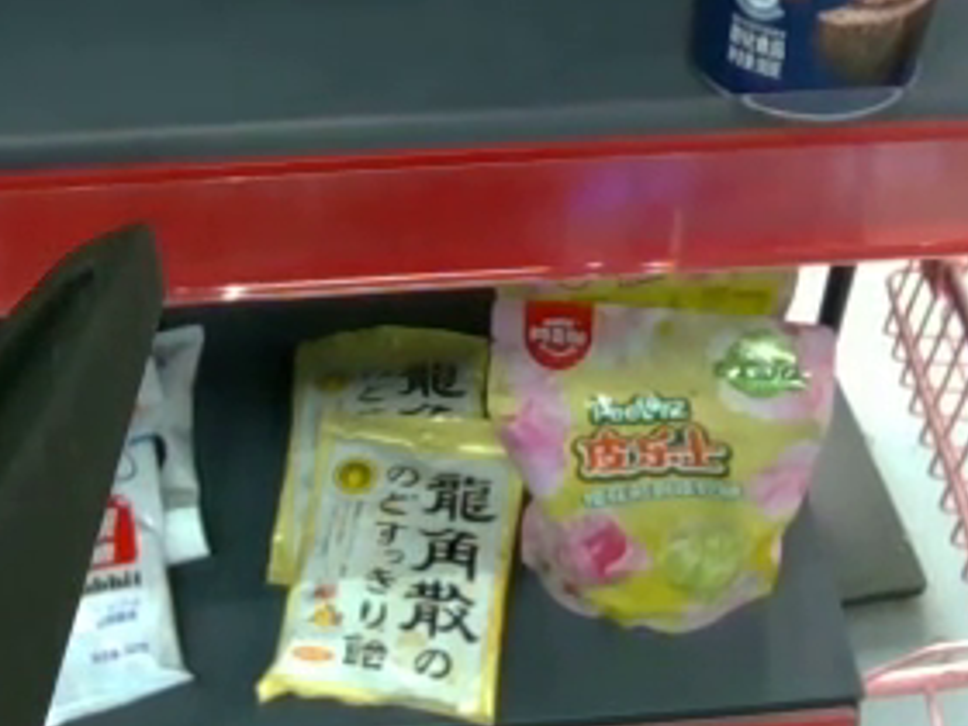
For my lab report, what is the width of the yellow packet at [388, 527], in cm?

11.6 centimeters

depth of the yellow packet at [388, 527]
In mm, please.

681 millimeters

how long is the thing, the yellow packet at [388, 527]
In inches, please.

6.9 inches

